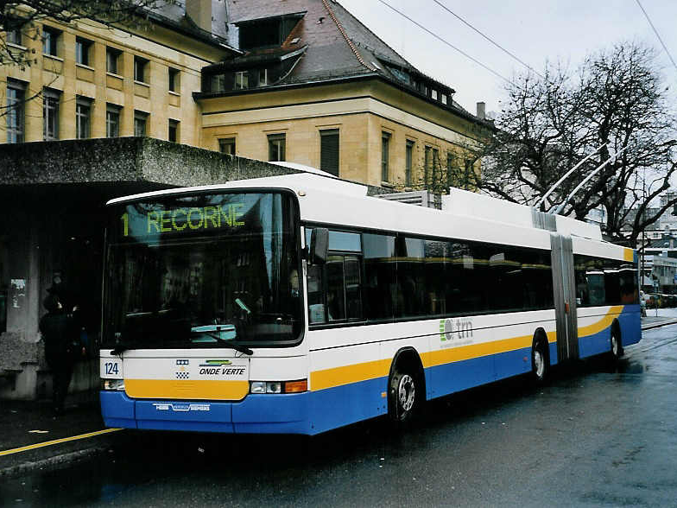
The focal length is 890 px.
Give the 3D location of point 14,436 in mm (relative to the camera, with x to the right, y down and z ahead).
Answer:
(-3622, 2040, 9947)

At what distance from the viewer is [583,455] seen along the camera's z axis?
8749 millimetres

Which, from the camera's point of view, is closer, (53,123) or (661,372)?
(661,372)

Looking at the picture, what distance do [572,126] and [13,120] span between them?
21591mm

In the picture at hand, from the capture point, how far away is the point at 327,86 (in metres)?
42.9

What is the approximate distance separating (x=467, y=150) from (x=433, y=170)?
1850mm

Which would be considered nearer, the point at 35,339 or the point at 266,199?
the point at 266,199

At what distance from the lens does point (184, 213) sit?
28.7 feet

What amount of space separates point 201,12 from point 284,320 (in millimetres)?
37119

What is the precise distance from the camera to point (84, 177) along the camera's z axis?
11.2m

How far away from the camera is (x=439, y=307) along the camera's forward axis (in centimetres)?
1147

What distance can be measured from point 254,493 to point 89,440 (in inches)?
124

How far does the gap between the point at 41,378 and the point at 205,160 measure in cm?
411

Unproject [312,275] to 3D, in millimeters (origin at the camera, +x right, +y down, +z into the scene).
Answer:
(-255, 204, 8588)

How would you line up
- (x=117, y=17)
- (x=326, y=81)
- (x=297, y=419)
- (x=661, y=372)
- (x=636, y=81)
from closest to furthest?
(x=297, y=419)
(x=117, y=17)
(x=661, y=372)
(x=636, y=81)
(x=326, y=81)

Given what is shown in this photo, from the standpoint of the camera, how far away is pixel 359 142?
42213 mm

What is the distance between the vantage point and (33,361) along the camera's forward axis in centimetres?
1290

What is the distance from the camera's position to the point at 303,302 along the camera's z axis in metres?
8.35

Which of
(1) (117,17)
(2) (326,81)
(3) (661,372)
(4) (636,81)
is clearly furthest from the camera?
(2) (326,81)

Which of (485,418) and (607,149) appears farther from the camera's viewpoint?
(607,149)

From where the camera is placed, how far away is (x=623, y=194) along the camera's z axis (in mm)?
36858

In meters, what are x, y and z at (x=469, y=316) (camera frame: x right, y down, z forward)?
(1.82, 0.87, 12.36)

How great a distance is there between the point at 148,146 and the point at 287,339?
13.2 ft
